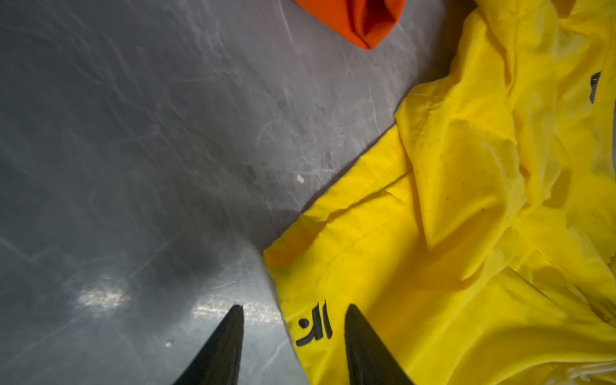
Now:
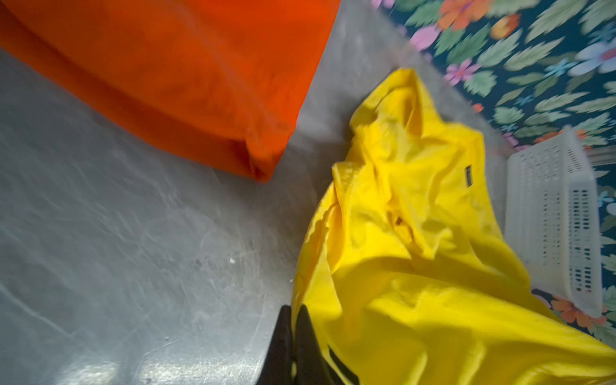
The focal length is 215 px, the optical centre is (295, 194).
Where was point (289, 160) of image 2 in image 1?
[395, 32]
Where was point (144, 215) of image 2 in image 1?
[163, 63]
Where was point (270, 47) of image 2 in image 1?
out of view
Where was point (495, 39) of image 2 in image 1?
out of view
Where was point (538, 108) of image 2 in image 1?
out of view
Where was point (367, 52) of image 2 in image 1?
out of view
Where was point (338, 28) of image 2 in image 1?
out of view
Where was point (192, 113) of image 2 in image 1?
out of view
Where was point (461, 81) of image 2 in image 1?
out of view
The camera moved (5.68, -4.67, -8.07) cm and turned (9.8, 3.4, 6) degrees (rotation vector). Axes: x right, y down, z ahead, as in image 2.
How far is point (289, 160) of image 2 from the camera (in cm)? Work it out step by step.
Match in image 1: (395, 32)
Lens distortion: small, but non-square pixels can throw off triangulation
Depth by eye ≈ 24.7 cm
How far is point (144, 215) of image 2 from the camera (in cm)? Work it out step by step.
Match in image 1: (163, 63)
Lens distortion: small, but non-square pixels can throw off triangulation
Depth by eye ≈ 17.7 cm
